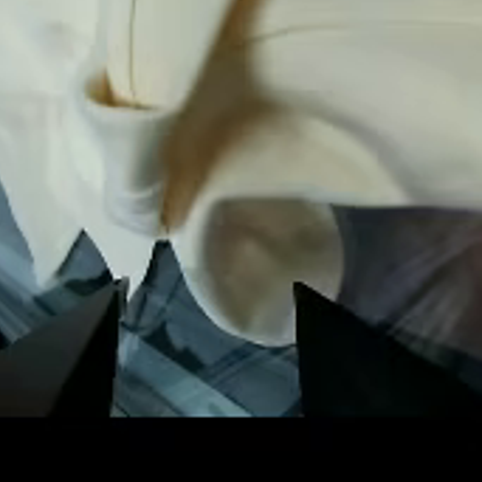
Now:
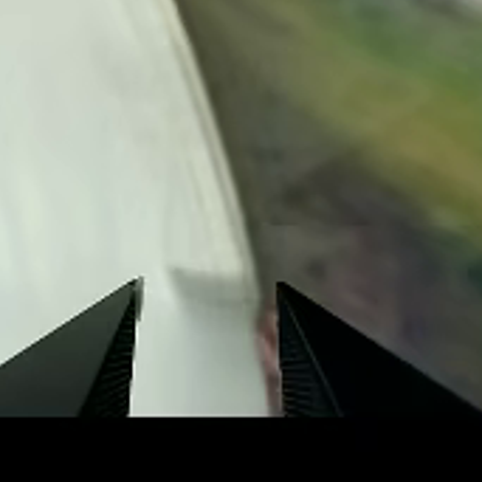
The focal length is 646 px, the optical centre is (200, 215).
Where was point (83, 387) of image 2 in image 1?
on the gripper
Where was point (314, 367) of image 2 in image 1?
on the gripper
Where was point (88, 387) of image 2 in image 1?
on the gripper
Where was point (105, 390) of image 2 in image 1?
on the gripper
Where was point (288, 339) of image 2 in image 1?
on the gripper
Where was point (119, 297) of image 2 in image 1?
on the gripper
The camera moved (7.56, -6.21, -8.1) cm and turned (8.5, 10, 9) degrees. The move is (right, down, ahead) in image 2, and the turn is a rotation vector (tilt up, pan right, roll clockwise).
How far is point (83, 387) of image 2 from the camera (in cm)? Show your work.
Match in image 1: it moves with the camera, so can't triangulate
Depth: about 11.5 cm
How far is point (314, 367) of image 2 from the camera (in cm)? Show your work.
Match in image 1: it moves with the camera, so can't triangulate
Depth: about 13.0 cm
